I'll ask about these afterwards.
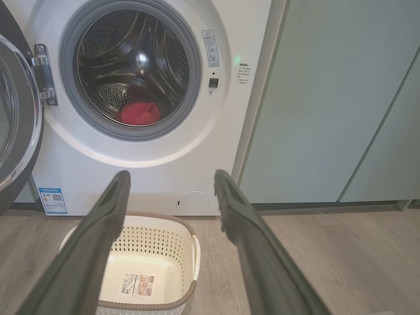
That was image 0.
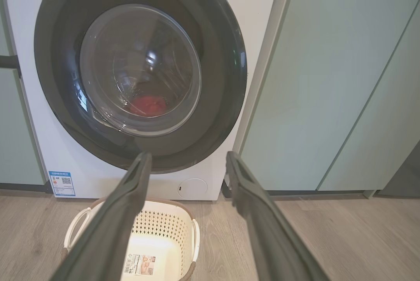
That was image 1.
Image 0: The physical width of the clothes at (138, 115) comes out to 0.066 m.
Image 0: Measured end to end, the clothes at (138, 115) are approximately 0.112 m.
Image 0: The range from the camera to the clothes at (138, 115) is 0.579 m.
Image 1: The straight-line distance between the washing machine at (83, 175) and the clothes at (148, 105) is 0.335 m.
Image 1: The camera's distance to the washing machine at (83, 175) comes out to 0.636 m.
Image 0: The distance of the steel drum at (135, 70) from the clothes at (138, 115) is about 0.116 m.
